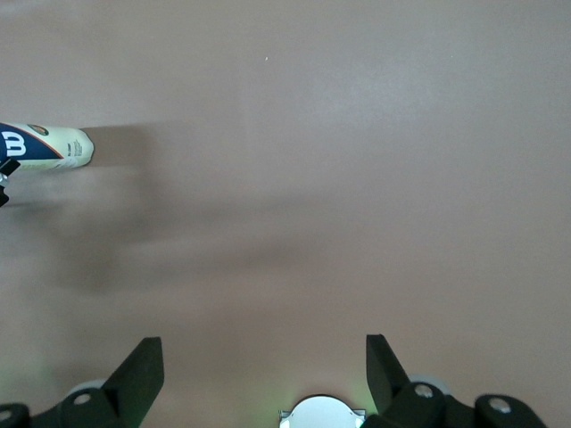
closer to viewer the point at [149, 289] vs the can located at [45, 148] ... can located at [45, 148]
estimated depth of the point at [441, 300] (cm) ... 67
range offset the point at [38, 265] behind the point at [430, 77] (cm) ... 14
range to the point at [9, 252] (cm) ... 73
